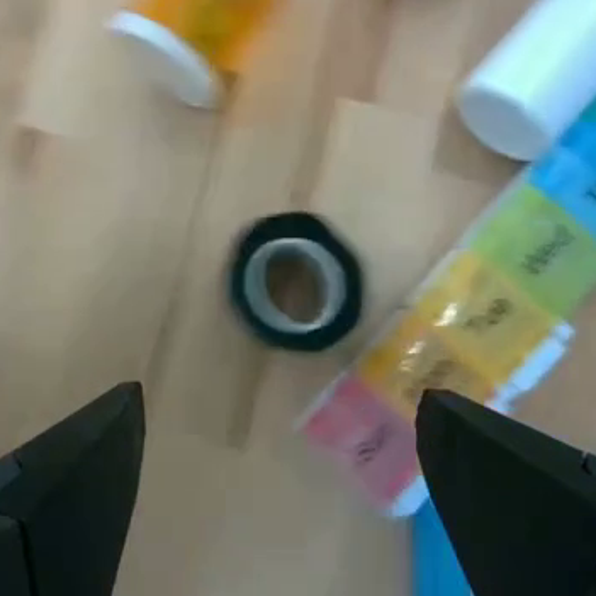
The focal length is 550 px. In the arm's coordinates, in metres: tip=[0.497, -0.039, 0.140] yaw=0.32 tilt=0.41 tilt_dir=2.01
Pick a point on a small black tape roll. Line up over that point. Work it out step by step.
Small black tape roll: pixel (298, 279)
Going straight down, the gripper lands at: (270, 371)
Error right in the picture ≈ 0.013 m
Error up in the picture ≈ 0.041 m
Picture right, in the arm's axes = (cos(yaw), sin(yaw)) = (cos(0.32), sin(0.32)) = (0.949, 0.315)
Picture up, in the arm's axes = (-sin(yaw), cos(yaw)) = (-0.315, 0.949)
Move = error right × picture right + error up × picture up = 0.013 × (0.949, 0.315) + 0.041 × (-0.315, 0.949) = (-0.001, 0.043) m
Target = tip + move = (0.497, -0.039) + (-0.001, 0.043) = (0.496, 0.004) m
Length of the move = √((-0.001)² + 0.043²) = 0.043 m
Lined up before moving (within 0.02 m)? 0.043 ≥ 0.02, so no
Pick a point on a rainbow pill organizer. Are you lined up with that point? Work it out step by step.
Rainbow pill organizer: pixel (517, 270)
Going straight down, the gripper lands at: (270, 371)
Error right in the picture ≈ 0.098 m
Error up in the picture ≈ 0.041 m
Picture right, in the arm's axes = (cos(yaw), sin(yaw)) = (cos(0.32), sin(0.32)) = (0.949, 0.315)
Picture up, in the arm's axes = (-sin(yaw), cos(yaw)) = (-0.315, 0.949)
Move = error right × picture right + error up × picture up = 0.098 × (0.949, 0.315) + 0.041 × (-0.315, 0.949) = (0.080, 0.070) m
Target = tip + move = (0.497, -0.039) + (0.080, 0.070) = (0.577, 0.031) m
Length of the move = √(0.080² + 0.070²) = 0.106 m
Lined up (within 0.02 m)? 0.106 ≥ 0.02, so no
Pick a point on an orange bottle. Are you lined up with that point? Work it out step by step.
Orange bottle: pixel (191, 34)
Going straight down, the gripper lands at: (270, 371)
Error right in the picture ≈ -0.031 m
Error up in the picture ≈ 0.132 m
Picture right, in the arm's axes = (cos(yaw), sin(yaw)) = (cos(0.32), sin(0.32)) = (0.949, 0.315)
Picture up, in the arm's axes = (-sin(yaw), cos(yaw)) = (-0.315, 0.949)
Move = error right × picture right + error up × picture up = -0.031 × (0.949, 0.315) + 0.132 × (-0.315, 0.949) = (-0.071, 0.116) m
Target = tip + move = (0.497, -0.039) + (-0.071, 0.116) = (0.426, 0.077) m
Length of the move = √((-0.071)² + 0.116²) = 0.136 m
Lined up (within 0.02 m)? 0.136 ≥ 0.02, so no
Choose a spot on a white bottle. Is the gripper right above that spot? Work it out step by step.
White bottle: pixel (549, 68)
Going straight down, the gripper lands at: (270, 371)
Error right in the picture ≈ 0.107 m
Error up in the picture ≈ 0.118 m
Picture right, in the arm's axes = (cos(yaw), sin(yaw)) = (cos(0.32), sin(0.32)) = (0.949, 0.315)
Picture up, in the arm's axes = (-sin(yaw), cos(yaw)) = (-0.315, 0.949)
Move = error right × picture right + error up × picture up = 0.107 × (0.949, 0.315) + 0.118 × (-0.315, 0.949) = (0.064, 0.146) m
Target = tip + move = (0.497, -0.039) + (0.064, 0.146) = (0.561, 0.107) m
Length of the move = √(0.064² + 0.146²) = 0.159 m
Lined up (within 0.02 m)? 0.159 ≥ 0.02, so no
